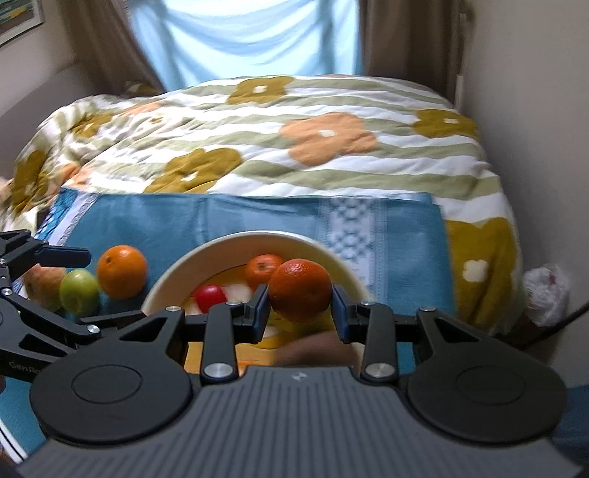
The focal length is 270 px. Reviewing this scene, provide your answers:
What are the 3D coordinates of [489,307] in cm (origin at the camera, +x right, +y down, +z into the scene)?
(36.3, 15.3, 41.1)

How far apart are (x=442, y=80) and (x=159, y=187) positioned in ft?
4.336

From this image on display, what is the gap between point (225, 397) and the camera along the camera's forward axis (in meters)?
0.046

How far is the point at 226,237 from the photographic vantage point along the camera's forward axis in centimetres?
25.8

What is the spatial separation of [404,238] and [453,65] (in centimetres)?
119.8

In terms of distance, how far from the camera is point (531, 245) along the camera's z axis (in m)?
0.601

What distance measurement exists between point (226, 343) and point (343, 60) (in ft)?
5.124

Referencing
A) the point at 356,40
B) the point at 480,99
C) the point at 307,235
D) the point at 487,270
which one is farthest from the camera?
the point at 356,40

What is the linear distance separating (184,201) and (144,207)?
6.8cm

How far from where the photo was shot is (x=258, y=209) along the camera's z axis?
33.1 centimetres

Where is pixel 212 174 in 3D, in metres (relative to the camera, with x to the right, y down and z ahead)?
(-0.228, -0.141, 0.703)

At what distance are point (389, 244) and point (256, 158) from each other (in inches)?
21.10

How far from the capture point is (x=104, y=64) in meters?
1.201

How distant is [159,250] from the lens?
29.9 centimetres

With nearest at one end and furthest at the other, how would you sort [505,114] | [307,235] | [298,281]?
[298,281], [307,235], [505,114]

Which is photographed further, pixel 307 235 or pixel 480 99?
pixel 480 99

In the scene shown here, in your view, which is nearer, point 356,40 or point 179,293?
point 179,293

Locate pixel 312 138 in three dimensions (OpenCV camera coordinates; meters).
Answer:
(0.042, -0.254, 0.757)

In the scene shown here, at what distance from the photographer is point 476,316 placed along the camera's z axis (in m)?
0.415

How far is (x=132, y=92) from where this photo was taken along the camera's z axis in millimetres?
1362

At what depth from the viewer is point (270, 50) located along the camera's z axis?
1.279 meters

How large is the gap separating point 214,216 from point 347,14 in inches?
53.85

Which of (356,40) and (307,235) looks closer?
(307,235)
